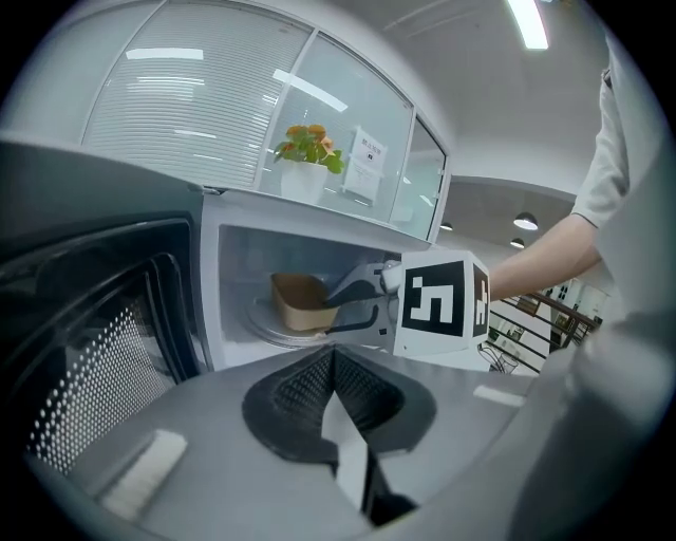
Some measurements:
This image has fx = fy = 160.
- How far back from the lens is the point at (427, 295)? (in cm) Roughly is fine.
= 11
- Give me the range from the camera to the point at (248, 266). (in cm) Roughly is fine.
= 39
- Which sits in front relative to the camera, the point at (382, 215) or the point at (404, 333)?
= point at (404, 333)
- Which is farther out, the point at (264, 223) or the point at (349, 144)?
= point at (349, 144)
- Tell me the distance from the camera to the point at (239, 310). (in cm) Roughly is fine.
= 27
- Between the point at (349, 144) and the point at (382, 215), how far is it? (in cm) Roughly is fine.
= 63
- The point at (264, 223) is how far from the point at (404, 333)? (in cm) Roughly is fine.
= 16
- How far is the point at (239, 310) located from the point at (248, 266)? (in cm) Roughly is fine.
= 15
